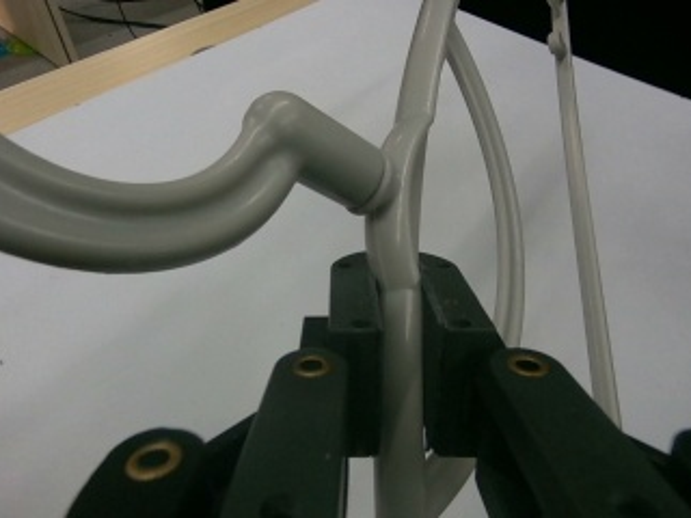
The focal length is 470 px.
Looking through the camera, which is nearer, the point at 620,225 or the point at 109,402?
the point at 109,402

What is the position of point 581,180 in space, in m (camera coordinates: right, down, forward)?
(0.178, -0.059, 0.348)

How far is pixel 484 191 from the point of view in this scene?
0.349m

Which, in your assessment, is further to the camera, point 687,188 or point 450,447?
point 687,188

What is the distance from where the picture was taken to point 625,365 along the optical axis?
26.3 centimetres

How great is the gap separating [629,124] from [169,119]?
40.0 cm

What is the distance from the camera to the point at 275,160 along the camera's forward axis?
2.70 inches

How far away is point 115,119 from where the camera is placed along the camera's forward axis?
371 mm

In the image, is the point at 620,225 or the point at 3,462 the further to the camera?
the point at 620,225

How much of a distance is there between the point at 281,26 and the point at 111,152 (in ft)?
0.795

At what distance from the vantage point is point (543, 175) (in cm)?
36.3

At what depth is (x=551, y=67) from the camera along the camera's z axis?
47.2cm

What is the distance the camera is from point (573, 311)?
28.5 centimetres

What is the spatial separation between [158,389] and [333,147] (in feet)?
0.678

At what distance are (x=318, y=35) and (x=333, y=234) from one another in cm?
27.4

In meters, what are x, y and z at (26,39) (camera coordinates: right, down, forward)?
(-1.124, -0.774, 1.654)

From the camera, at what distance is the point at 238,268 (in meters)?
0.289

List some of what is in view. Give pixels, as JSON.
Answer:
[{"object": "hanger", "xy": [327, 162]}]
